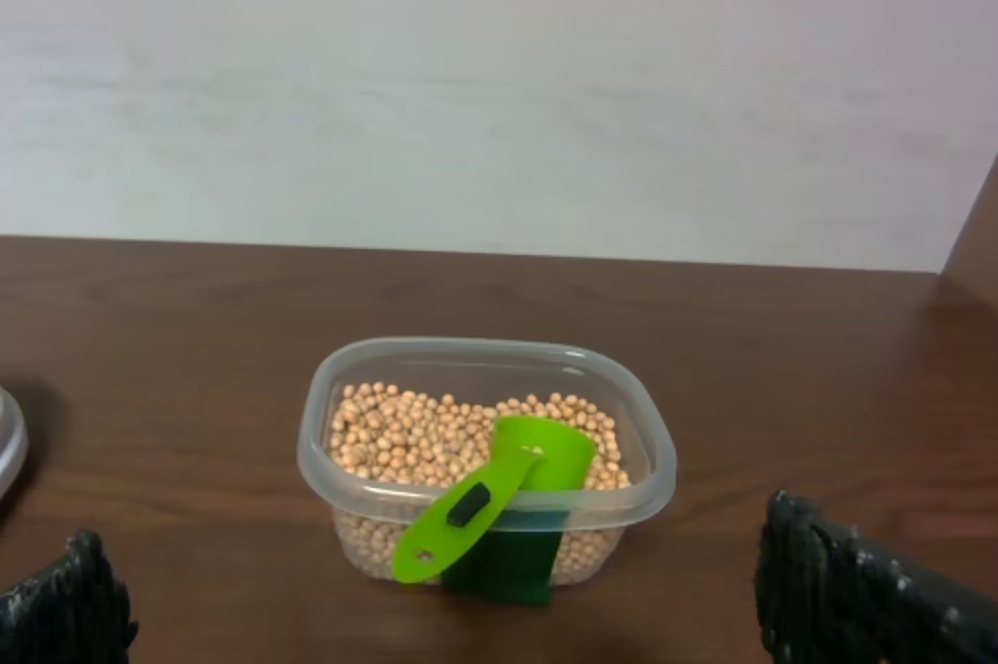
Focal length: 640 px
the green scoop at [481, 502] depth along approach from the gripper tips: 112 millimetres
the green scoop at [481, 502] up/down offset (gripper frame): 71 millimetres down
